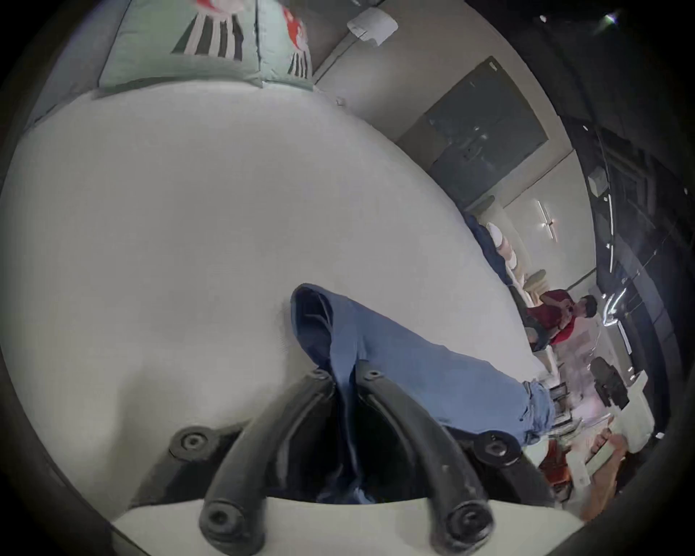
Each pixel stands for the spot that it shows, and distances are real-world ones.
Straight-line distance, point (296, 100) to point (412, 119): 2.32 m.
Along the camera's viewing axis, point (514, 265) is 2.55 m out.
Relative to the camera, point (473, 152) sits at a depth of 2.10 m.
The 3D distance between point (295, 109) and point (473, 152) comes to 2.83 m.
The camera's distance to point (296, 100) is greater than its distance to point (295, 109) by 0.06 m.
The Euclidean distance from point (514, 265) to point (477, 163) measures 1.66 m.
